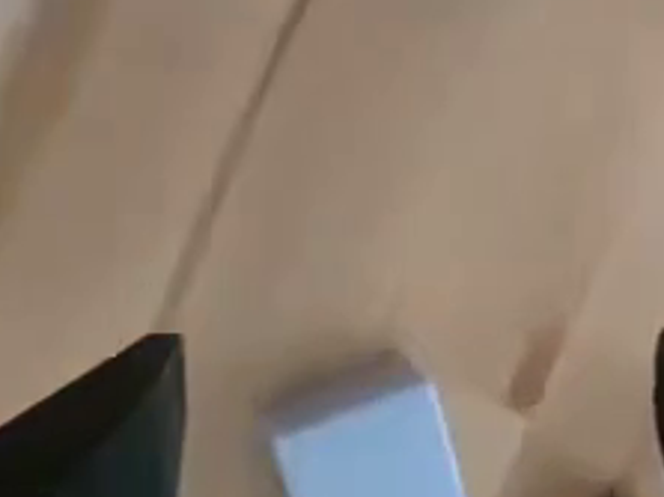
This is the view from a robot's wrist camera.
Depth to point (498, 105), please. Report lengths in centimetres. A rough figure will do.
20 centimetres.
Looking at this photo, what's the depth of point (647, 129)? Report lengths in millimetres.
213 millimetres.
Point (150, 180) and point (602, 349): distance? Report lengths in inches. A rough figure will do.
4 inches.
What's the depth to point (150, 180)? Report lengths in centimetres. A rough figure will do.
19 centimetres.
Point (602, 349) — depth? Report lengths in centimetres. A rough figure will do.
22 centimetres.
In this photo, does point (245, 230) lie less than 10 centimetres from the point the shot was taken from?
No.
